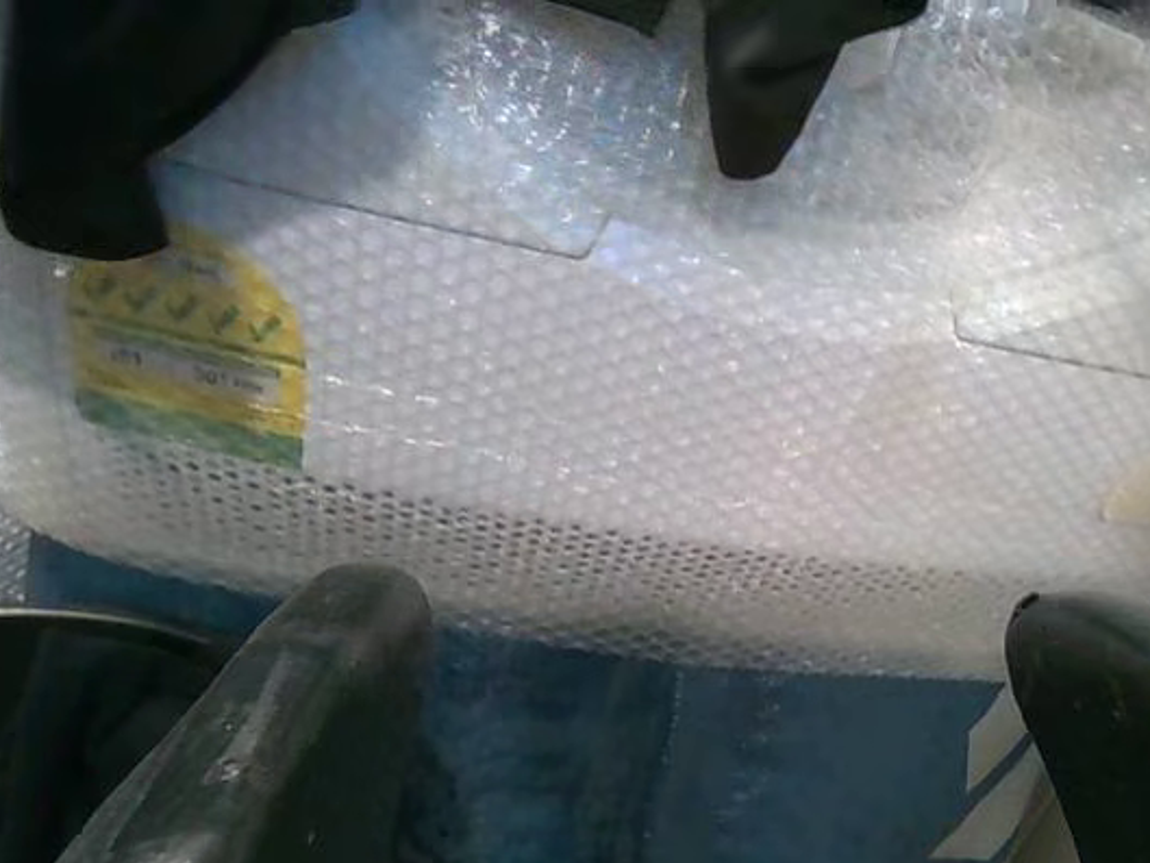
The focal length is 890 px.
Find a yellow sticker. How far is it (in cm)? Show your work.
Location: (188, 338)
Opposite edges: (68, 308), (303, 362)
Span in the image = √((303 − 68)² + (362 − 308)²) = 241 px
Actual span ≈ 8.1 cm
Depth = focal length × actual span / span in the image = 890 × 8.1 / 241 = 29.9 cm
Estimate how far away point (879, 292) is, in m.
0.33
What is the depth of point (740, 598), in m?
0.40
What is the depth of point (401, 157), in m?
0.28
